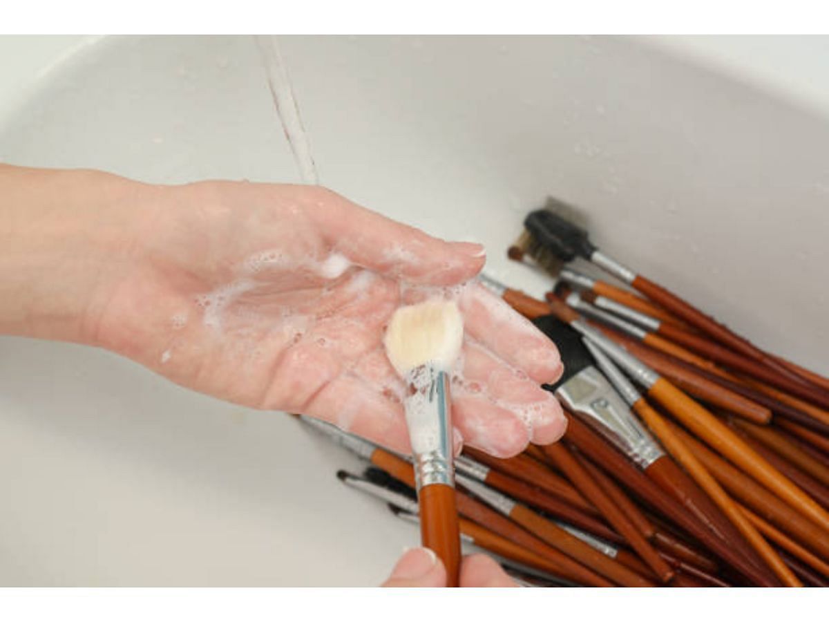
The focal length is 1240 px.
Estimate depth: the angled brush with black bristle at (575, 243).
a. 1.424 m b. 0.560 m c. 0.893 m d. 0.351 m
b. 0.560 m
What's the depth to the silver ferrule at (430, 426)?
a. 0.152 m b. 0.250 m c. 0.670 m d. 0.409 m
d. 0.409 m
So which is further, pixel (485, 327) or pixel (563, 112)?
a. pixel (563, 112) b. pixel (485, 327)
a. pixel (563, 112)
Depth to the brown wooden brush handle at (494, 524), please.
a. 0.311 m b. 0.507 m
b. 0.507 m
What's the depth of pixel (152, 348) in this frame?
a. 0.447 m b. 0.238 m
a. 0.447 m
